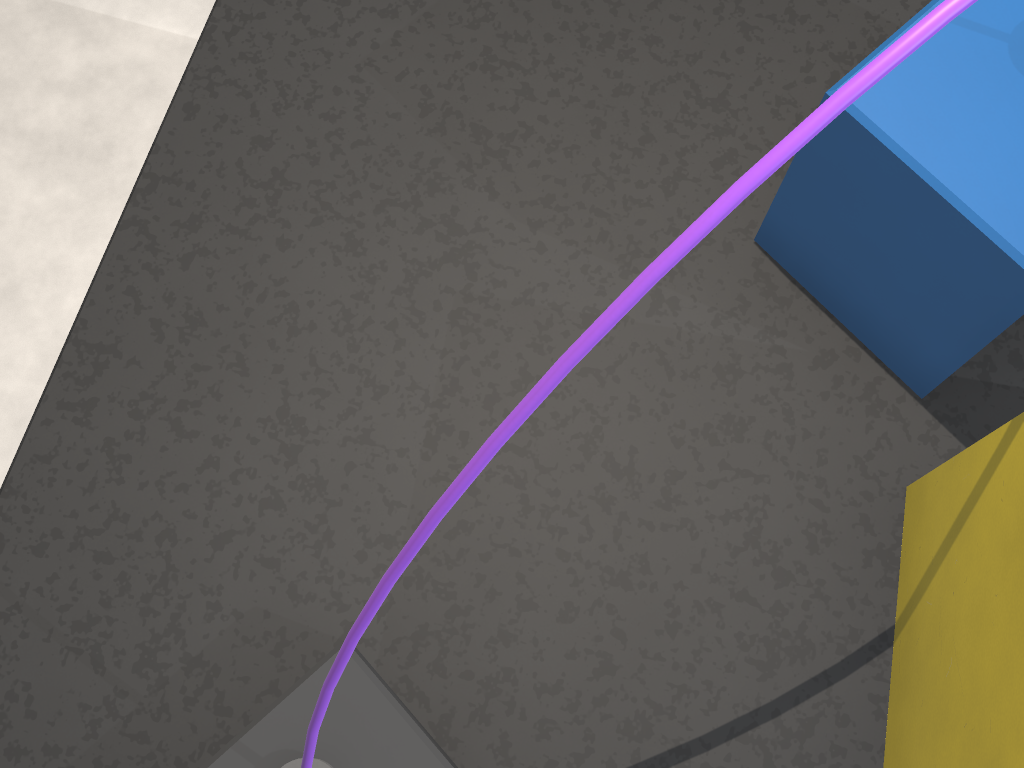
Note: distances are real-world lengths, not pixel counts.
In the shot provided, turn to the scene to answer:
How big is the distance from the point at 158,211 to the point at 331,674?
23.8cm

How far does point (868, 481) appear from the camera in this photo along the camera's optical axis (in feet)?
1.410

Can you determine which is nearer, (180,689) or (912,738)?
(912,738)

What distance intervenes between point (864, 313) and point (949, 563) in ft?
0.334

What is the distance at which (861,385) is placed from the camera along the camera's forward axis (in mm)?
441

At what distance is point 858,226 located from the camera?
1.278 ft

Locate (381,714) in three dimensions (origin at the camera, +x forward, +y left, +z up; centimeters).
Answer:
(37.9, 4.3, -10.9)

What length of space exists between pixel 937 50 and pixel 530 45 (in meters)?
0.184

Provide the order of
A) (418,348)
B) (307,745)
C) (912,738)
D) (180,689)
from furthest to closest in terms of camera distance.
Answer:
1. (418,348)
2. (180,689)
3. (912,738)
4. (307,745)

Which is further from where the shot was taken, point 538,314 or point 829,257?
point 538,314

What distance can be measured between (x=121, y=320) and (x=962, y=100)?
12.25 inches

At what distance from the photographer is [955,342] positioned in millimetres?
391

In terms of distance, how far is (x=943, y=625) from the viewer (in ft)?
1.199

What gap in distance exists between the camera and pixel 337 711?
14.95 inches

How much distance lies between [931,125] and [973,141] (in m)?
0.013

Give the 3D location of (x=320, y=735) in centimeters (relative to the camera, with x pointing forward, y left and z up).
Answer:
(37.8, 6.3, -11.5)

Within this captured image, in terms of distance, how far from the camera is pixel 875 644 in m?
0.412

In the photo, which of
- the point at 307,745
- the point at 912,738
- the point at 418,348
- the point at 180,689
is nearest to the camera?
the point at 307,745

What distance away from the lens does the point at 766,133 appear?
0.473 m

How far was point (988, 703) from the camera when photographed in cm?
32.0

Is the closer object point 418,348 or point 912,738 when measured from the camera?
point 912,738

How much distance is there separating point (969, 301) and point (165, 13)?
104.2 cm

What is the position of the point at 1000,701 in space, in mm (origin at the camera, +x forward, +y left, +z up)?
(312, -132, -86)
